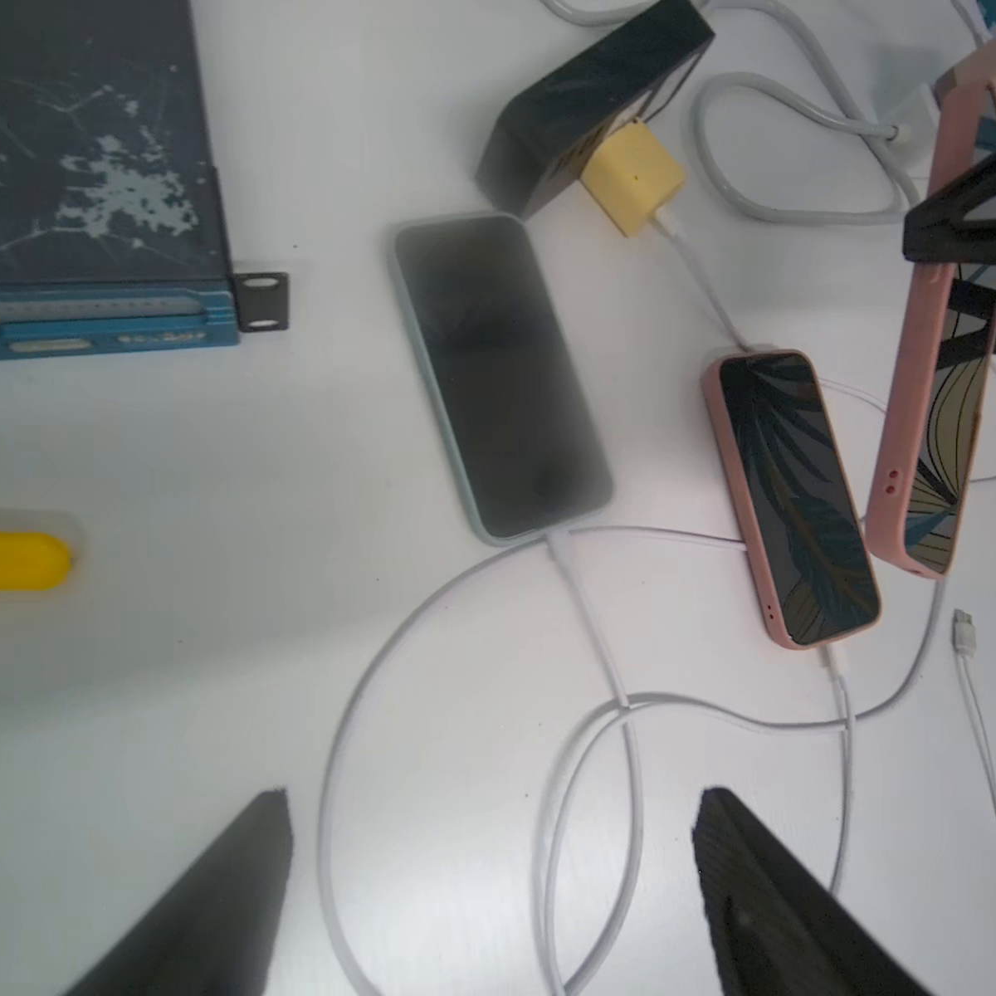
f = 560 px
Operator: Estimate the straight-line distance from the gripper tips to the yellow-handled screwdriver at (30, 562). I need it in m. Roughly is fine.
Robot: 0.18 m
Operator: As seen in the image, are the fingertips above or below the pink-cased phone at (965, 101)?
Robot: Below
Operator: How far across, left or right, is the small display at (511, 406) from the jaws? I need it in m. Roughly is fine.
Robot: Right by 0.01 m
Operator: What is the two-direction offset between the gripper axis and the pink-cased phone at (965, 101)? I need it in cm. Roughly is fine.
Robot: Right by 15 cm, then up by 11 cm
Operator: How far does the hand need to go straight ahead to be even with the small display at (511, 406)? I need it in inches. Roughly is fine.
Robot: 7 in
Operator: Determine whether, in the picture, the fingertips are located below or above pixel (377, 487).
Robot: Below
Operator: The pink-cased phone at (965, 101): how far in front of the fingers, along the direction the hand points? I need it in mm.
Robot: 148 mm
